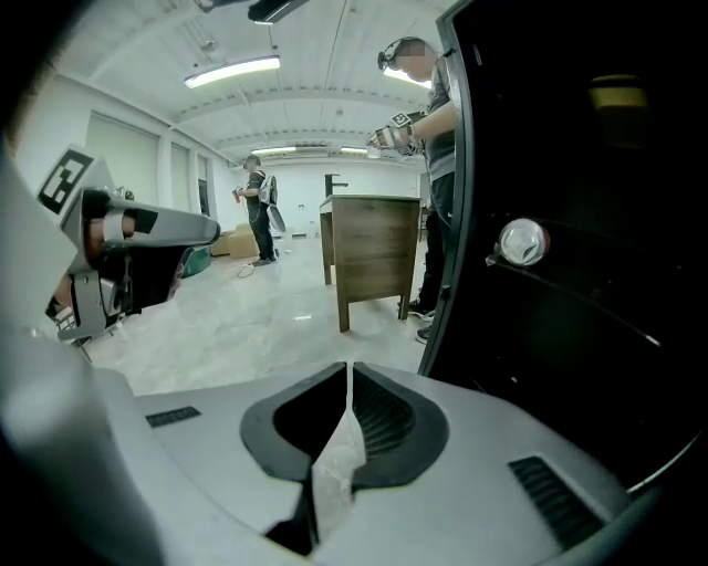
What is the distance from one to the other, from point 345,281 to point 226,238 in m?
3.69

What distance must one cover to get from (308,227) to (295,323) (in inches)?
202.73

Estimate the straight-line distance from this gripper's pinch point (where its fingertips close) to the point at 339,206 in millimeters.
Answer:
722

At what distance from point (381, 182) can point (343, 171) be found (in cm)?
133.4

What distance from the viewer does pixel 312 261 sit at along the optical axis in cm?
259.1

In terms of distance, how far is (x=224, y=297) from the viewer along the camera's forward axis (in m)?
1.40

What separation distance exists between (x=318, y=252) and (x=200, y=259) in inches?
85.51

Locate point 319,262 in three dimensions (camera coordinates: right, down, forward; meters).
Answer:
(-0.530, -0.239, 2.505)

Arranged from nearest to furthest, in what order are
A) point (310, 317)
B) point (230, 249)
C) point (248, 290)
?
1. point (310, 317)
2. point (248, 290)
3. point (230, 249)

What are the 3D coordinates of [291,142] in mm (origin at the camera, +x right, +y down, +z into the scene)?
(-1722, -3772, 3687)

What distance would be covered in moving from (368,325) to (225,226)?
16.696ft

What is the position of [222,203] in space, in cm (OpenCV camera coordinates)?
(-372.0, -211.3, 378.2)

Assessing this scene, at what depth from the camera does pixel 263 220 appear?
2.33m

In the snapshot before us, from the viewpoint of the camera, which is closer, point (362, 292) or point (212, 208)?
point (362, 292)

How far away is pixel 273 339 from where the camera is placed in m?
0.91

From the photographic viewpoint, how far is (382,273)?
0.91 meters

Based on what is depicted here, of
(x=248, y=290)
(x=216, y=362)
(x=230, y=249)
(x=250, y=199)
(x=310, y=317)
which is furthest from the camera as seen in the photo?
(x=230, y=249)

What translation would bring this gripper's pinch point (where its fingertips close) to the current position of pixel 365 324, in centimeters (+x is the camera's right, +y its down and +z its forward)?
(8.4, 24.8, 94.6)

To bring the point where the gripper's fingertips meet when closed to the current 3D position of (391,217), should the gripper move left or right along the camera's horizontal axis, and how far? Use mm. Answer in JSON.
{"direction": "right", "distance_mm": 196}

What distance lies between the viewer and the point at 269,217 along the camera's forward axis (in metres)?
2.29

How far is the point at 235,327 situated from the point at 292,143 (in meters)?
5.08

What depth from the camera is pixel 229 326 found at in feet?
3.28

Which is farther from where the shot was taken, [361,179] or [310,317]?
[361,179]

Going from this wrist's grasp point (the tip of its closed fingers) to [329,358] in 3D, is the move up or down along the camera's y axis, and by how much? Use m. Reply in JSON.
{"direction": "down", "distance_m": 0.358}

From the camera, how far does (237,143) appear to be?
119.88 inches

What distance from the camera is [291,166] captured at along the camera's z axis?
471.7cm

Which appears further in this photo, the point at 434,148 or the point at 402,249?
the point at 402,249
